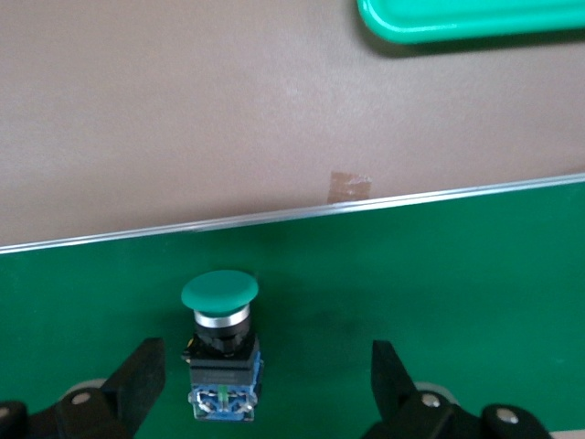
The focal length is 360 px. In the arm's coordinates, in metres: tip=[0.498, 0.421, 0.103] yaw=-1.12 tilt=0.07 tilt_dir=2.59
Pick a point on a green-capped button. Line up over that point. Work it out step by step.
Green-capped button: at (221, 347)
Going straight down, the gripper lands at: (279, 315)
Offset right in the image ≈ -0.027 m
Offset up in the image ≈ -0.006 m
Image right, in the arm's axes = (cos(yaw), sin(yaw)) = (cos(-1.12), sin(-1.12)) = (0.436, -0.900)
Image up, in the arm's axes = (-sin(yaw), cos(yaw)) = (0.900, 0.436)
Move = offset right · image right + offset up · image up = -0.027 · (0.436, -0.900) + (-0.006) · (0.900, 0.436) = (-0.017, 0.022) m
Target = tip + move = (0.498, 0.421) + (-0.017, 0.022) = (0.481, 0.443) m
Distance to move = √((-0.017)² + 0.022²) = 0.028 m
Lined up before moving (within 0.02 m)? 0.028 ≥ 0.02, so no
